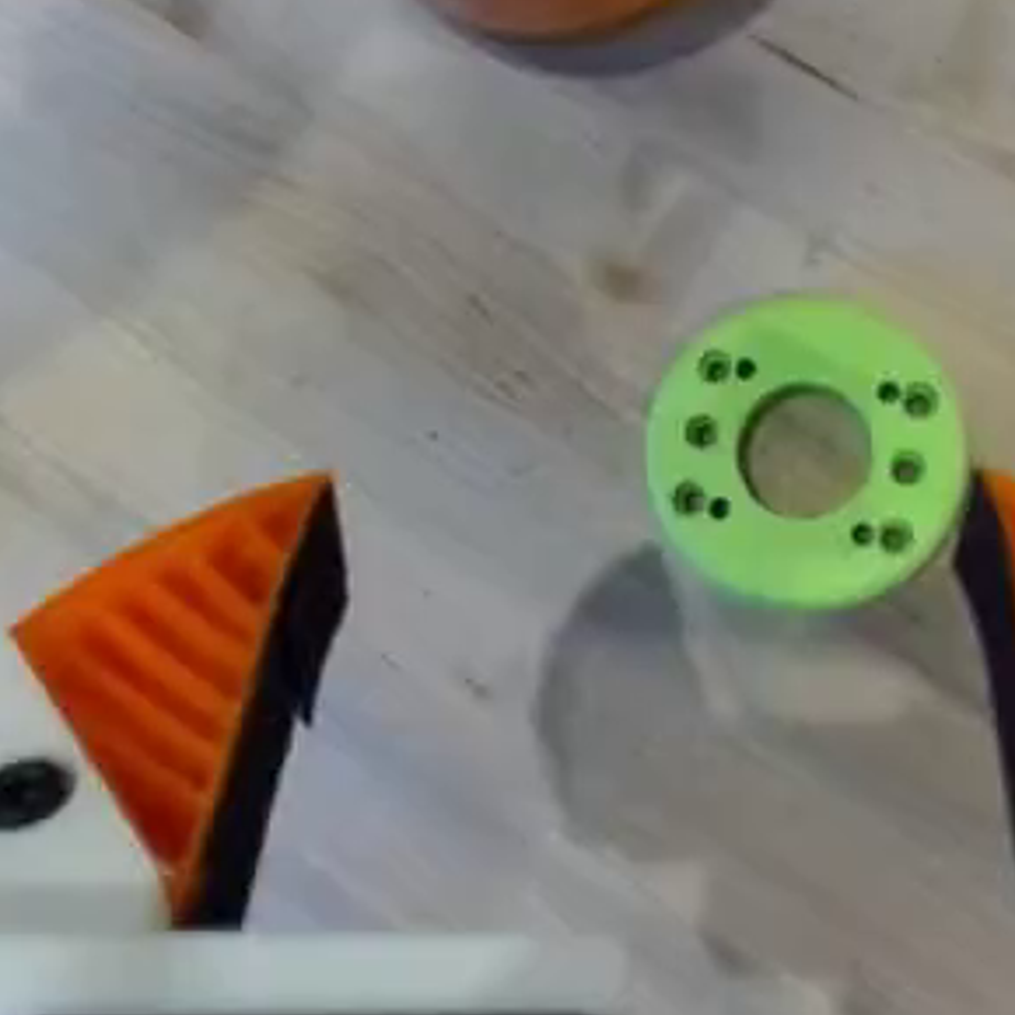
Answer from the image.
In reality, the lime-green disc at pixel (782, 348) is 8.8 cm wide.
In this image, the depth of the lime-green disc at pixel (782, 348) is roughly 36.1 cm.
